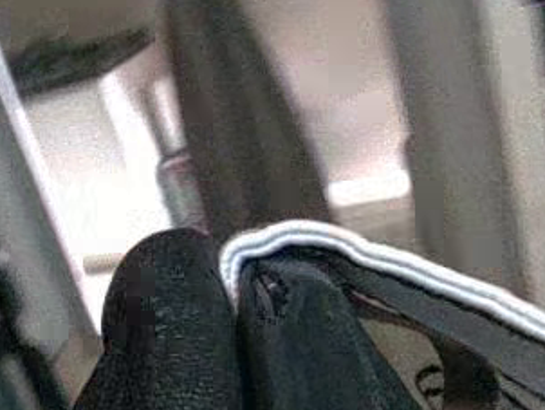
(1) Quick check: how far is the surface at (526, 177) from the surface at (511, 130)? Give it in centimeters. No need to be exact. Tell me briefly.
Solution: Just about 7 cm.
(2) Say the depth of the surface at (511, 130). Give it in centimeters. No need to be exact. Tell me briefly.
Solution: Approximately 105 cm.
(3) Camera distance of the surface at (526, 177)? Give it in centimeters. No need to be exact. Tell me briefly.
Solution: Maybe 107 cm.
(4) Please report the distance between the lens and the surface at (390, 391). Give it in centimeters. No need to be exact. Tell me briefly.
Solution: Estimated at 7 cm.
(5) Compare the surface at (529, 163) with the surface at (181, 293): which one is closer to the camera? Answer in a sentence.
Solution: It looks like the surface at (181, 293) is nearer.
